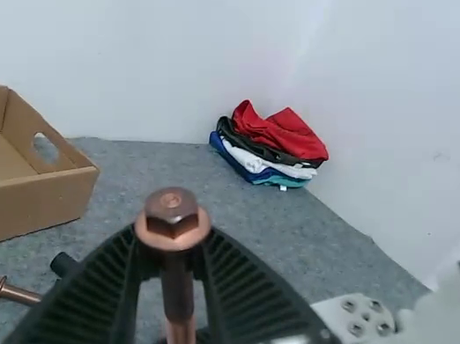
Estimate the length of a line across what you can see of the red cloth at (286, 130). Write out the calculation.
Physical span ~ 18.1 cm
Edge pixels: (233, 111), (322, 143)
Apparent span = sqrt((322 - 233)**2 + (143 - 111)**2) = 95 px
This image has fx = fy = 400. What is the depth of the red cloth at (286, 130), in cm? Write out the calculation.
Distance = focal length * physical span / apparent span = 400 * 18.1 / 95 = 76.2 cm
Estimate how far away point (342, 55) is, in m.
0.736
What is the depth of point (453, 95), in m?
0.609
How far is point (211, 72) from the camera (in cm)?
68.9
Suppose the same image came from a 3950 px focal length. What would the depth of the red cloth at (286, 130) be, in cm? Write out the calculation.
Distance = focal length * physical span / apparent span = 3950 * 18.1 / 95 = 752.6 cm
